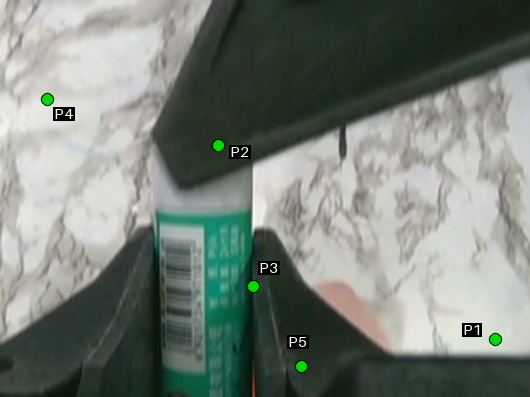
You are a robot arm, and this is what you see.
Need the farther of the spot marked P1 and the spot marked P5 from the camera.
the spot marked P1
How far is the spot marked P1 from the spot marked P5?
17 in
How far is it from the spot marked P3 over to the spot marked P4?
17 in
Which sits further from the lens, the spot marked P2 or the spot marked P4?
the spot marked P4
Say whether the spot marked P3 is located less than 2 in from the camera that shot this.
no
